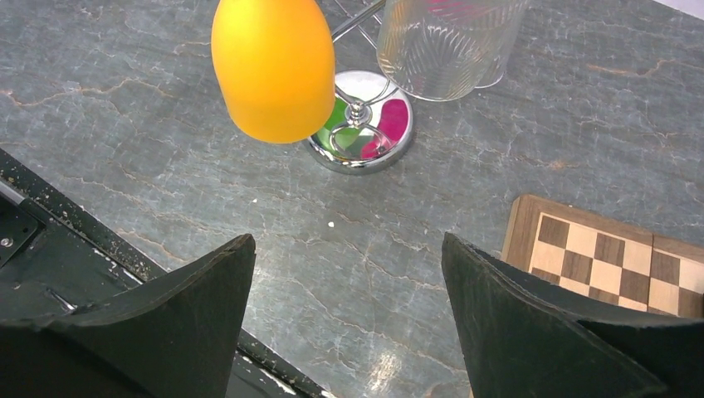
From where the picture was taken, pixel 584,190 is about 44 cm away.
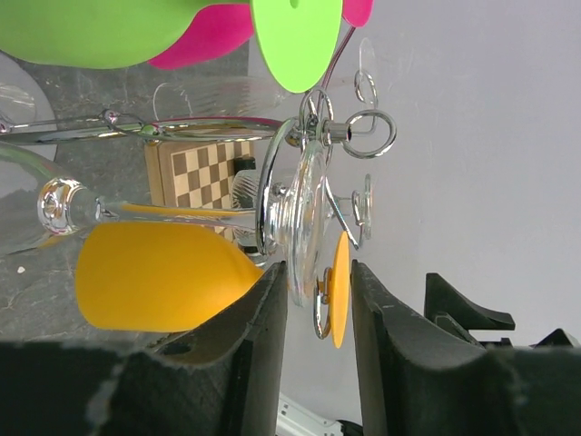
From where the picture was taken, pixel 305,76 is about 17 cm away.
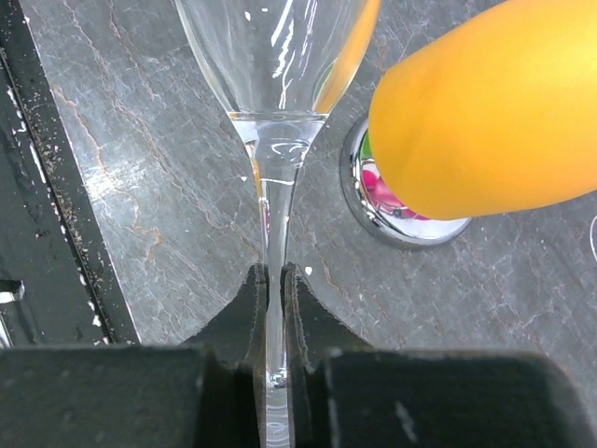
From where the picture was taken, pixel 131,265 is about 31 cm away.
